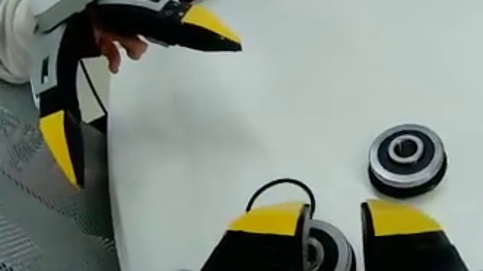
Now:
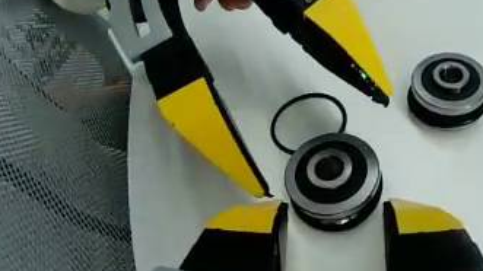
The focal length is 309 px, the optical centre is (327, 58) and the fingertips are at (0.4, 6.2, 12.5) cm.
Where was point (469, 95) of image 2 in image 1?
[426, 165]
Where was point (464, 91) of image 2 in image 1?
[421, 161]
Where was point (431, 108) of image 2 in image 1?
[391, 184]
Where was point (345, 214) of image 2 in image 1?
out of view
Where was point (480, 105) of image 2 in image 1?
[438, 171]
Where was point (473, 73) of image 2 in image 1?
[427, 142]
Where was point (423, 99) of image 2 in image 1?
[383, 177]
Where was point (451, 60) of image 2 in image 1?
[404, 133]
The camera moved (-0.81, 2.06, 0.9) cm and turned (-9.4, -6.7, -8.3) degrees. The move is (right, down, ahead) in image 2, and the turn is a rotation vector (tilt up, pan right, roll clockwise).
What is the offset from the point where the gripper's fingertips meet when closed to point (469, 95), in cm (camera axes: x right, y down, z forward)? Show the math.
Same point in image 1: (426, 165)
Lens distortion: too large to triangulate
Estimated depth: about 13.6 cm
Right of the camera: about 6.8 cm
Down from the camera: about 1.8 cm
Offset = (right, down, depth) - fingertips = (6.8, 1.8, 13.6) - (0.4, 6.2, 12.5) = (6.4, -4.4, 1.1) cm
Between the fingers? no
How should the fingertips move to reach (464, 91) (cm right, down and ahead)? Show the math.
Same point in image 1: (421, 161)
Lens distortion: too large to triangulate
Estimated depth: about 13.9 cm
Right of the camera: about 6.7 cm
Down from the camera: about 1.6 cm
Offset = (right, down, depth) - fingertips = (6.7, 1.6, 13.9) - (0.4, 6.2, 12.5) = (6.3, -4.6, 1.4) cm
Between the fingers? no
